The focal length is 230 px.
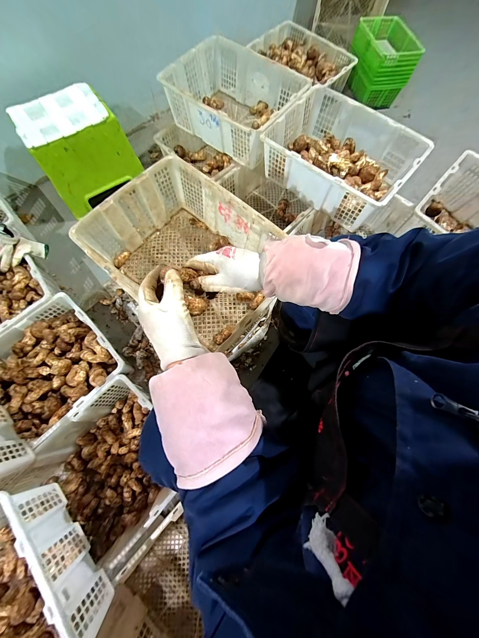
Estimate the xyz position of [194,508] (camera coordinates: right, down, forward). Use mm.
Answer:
(-46, 194, 232)

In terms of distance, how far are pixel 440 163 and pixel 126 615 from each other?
2047mm

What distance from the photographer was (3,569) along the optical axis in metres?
0.520

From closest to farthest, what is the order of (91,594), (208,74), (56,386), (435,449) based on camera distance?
1. (435,449)
2. (91,594)
3. (56,386)
4. (208,74)

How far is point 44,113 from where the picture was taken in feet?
2.710

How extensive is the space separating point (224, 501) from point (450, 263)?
0.344 meters

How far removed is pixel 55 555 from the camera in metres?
0.470

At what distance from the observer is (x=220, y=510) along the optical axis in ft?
0.744

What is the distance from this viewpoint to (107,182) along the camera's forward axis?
1003mm

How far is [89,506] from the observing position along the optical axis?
0.683 meters

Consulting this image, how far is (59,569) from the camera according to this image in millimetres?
460

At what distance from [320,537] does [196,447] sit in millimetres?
156

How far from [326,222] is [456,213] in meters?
0.450

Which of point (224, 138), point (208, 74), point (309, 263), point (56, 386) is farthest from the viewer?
point (208, 74)

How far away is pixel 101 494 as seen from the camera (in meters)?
0.705

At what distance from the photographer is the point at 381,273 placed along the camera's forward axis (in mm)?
304

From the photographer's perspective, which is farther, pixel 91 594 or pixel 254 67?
pixel 254 67

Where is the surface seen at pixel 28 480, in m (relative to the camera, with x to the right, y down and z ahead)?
(-0.628, 0.480, 0.676)

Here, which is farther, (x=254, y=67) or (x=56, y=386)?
(x=254, y=67)

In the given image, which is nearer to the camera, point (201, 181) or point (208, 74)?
point (201, 181)

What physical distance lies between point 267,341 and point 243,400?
0.603 m

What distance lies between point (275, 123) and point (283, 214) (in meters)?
0.320

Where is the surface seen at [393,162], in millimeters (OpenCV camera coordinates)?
(579, -590, 858)
